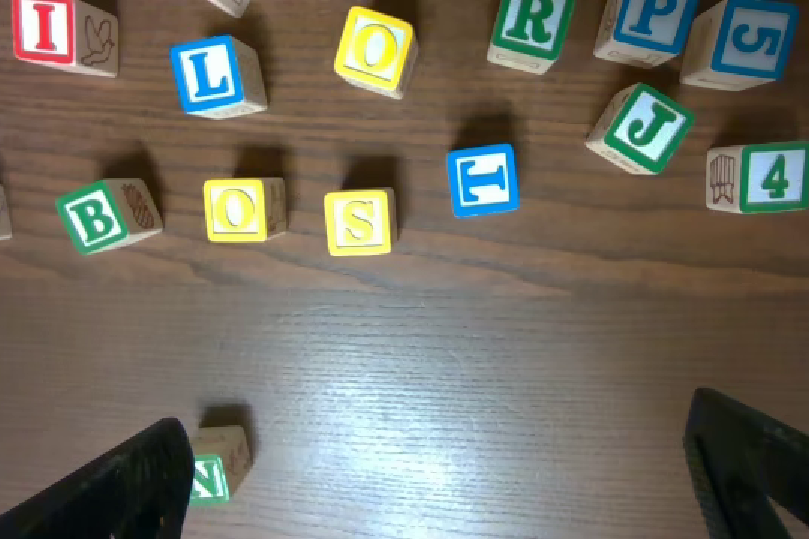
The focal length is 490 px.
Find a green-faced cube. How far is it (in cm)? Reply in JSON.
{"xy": [108, 211], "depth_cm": 23.7}
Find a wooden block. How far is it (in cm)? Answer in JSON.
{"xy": [65, 32], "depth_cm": 22.1}
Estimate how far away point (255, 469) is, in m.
0.294
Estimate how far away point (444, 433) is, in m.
0.281
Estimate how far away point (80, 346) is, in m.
0.286
